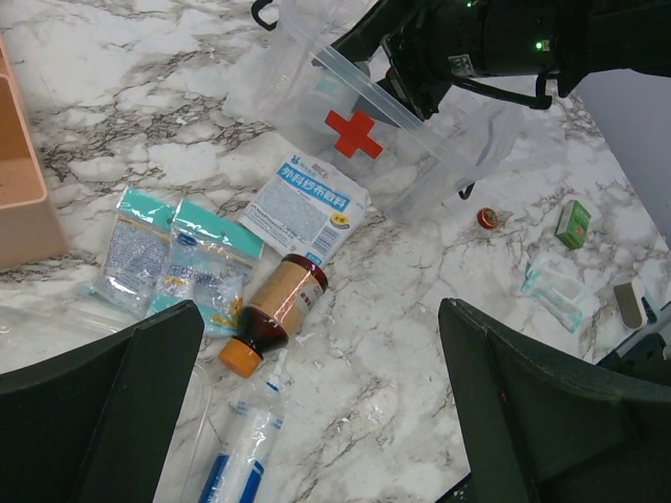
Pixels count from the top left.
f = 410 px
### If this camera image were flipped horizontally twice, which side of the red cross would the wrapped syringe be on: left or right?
left

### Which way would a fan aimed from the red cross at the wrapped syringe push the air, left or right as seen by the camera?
left

